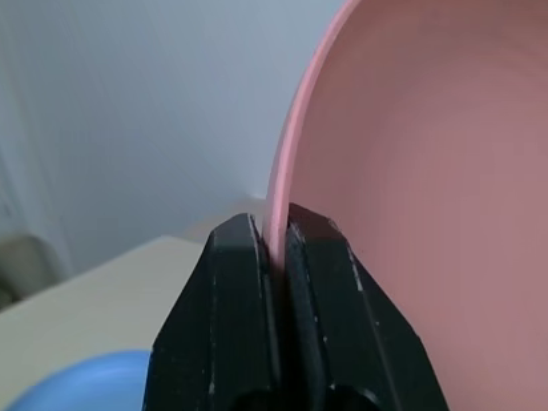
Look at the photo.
1. I need to know if the spot at pixel 383,109 is closer than 30 cm to the camera.
Yes.
2. Find the distance between the spot at pixel 253,293 and the camera.
6.9 cm.
3. between the spot at pixel 492,39 and the spot at pixel 397,250 which is further from camera
The spot at pixel 492,39.
4. ok so the spot at pixel 415,240 and the spot at pixel 519,27, which one is further away from the camera in this shot
The spot at pixel 519,27.
5. What is the Euclidean distance between the spot at pixel 253,293 and the spot at pixel 415,240?
7.4 cm.
6. What distance separates the spot at pixel 446,28 from the camera?
14.3 cm.
